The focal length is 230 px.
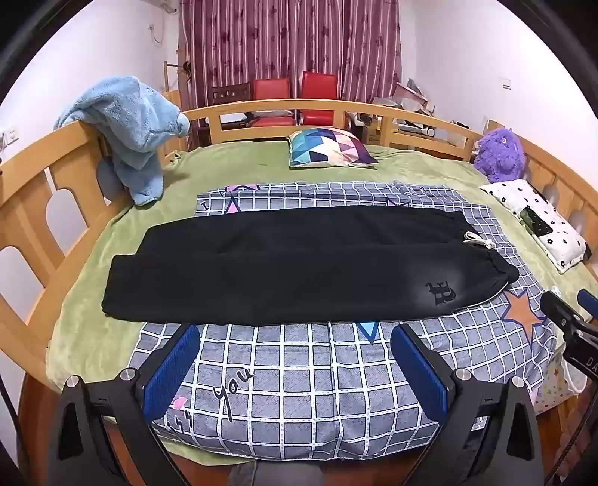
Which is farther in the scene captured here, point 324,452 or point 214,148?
point 214,148

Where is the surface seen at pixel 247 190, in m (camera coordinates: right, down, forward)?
(-0.154, -0.224, 0.706)

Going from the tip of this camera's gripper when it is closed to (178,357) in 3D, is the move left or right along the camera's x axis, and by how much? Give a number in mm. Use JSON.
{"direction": "left", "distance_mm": 50}

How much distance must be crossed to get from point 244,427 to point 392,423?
207mm

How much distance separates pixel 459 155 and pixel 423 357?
65.63 inches

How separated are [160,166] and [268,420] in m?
0.900

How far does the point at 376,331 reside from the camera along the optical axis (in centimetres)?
35.0

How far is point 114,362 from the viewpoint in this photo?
27.6 cm

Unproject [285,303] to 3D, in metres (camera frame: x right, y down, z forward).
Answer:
(-0.016, 0.073, 0.381)

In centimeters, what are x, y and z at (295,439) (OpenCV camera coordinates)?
(-0.1, 24.1, 24.1)

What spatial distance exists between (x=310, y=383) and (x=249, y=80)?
2.575 meters

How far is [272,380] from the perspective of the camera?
0.292m

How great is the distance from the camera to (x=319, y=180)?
2.575 feet

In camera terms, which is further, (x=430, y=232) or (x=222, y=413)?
(x=430, y=232)

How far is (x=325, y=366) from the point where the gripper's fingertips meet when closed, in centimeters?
21.9

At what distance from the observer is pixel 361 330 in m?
0.352

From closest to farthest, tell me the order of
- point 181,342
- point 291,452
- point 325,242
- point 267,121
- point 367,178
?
1. point 181,342
2. point 291,452
3. point 325,242
4. point 367,178
5. point 267,121

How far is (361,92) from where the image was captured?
77.90 inches

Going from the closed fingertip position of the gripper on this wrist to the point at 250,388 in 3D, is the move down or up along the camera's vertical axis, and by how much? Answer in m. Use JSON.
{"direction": "down", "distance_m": 0.145}

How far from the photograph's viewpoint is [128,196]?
2.225 feet

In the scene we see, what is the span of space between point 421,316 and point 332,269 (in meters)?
0.190

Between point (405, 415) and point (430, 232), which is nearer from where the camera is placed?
point (405, 415)

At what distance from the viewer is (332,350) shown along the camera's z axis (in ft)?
1.058

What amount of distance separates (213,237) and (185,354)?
0.458 meters

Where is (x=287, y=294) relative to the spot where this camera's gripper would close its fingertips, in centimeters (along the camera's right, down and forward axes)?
(-1.4, 2.5, 26.1)

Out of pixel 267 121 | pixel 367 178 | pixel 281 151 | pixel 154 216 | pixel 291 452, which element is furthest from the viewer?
pixel 267 121

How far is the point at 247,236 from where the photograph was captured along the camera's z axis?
52.0 centimetres
